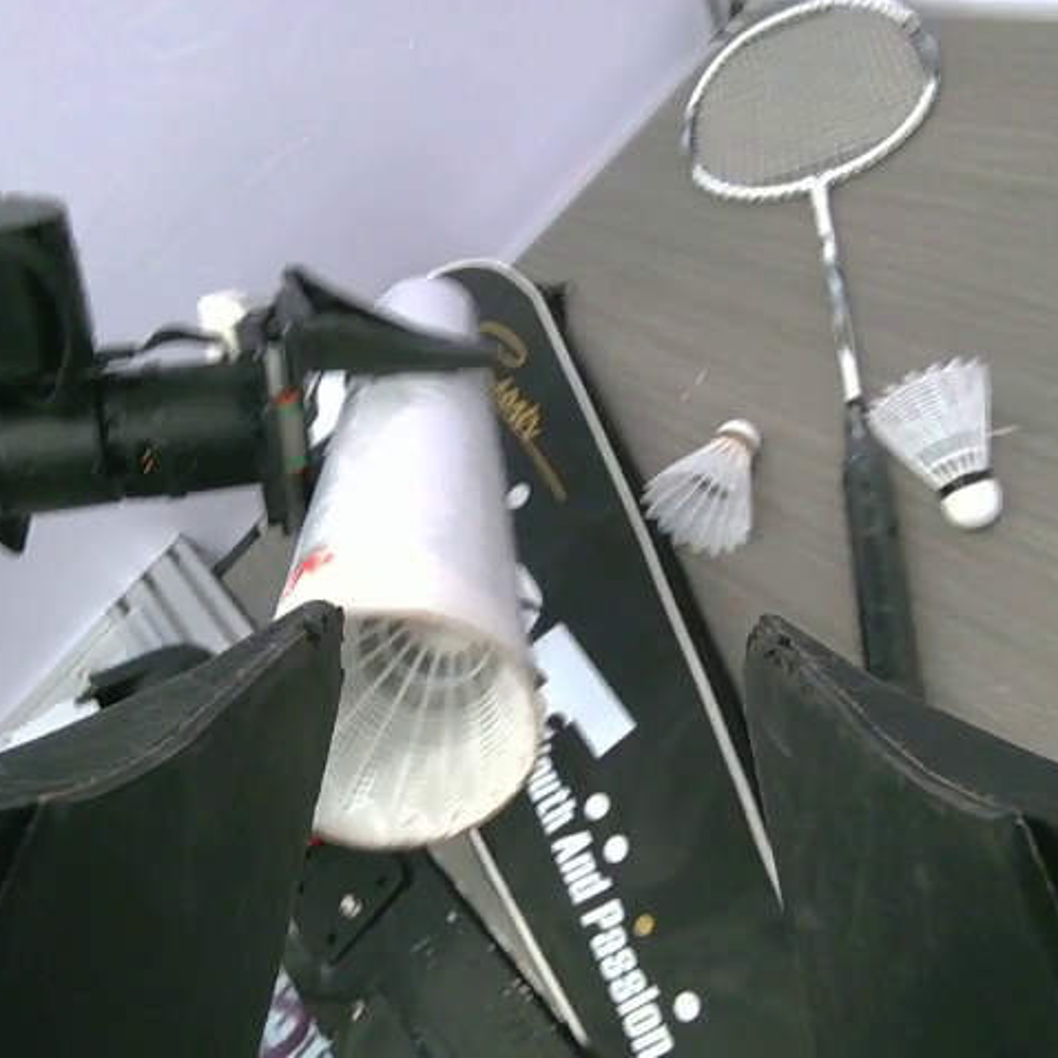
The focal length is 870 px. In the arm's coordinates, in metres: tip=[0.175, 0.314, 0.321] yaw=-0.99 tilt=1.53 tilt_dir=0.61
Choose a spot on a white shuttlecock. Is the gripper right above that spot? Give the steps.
White shuttlecock: pixel (928, 417)
Spot straight below the gripper: (874, 953)
Error right in the image ≈ 0.084 m
Error up in the image ≈ 0.233 m
Image right, in the arm's axes = (cos(yaw), sin(yaw)) = (cos(-0.99), sin(-0.99)) = (0.549, -0.836)
Image up, in the arm's axes = (-sin(yaw), cos(yaw)) = (0.836, 0.549)
Move = error right × image right + error up × image up = 0.084 × (0.549, -0.836) + 0.233 × (0.836, 0.549) = (0.241, 0.058) m
Goal = tip + move = (0.175, 0.314) + (0.241, 0.058) = (0.416, 0.372) m
Distance to move = √(0.241² + 0.058²) = 0.248 m
Lined up (within 0.02 m)? 0.248 ≥ 0.02, so no
